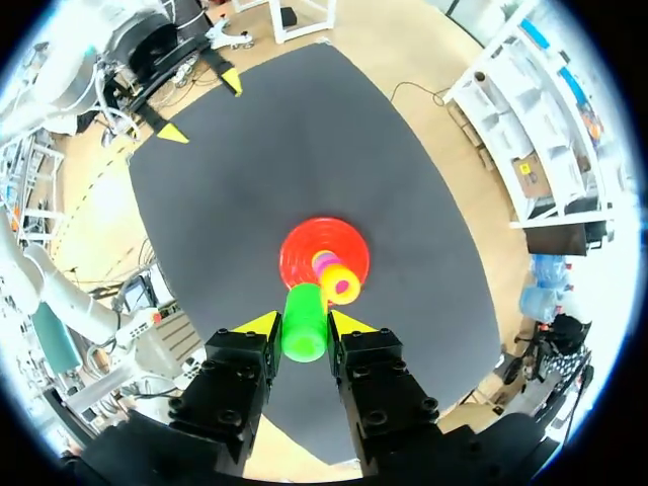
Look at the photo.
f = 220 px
1. In this image, is pixel (477, 330) over 20 cm away from the camera? Write 1 for yes and 0 for no.
1
2. Is the distance from the camera to the green cylinder at (304, 322) greater than the distance to pixel (370, 57)? Write 1 for yes and 0 for no.
0
3. How far is pixel (153, 249) from where the picture was taken?
42.3 cm
4. Checking: how far is pixel (229, 379) from my camera right now?
7.2 cm
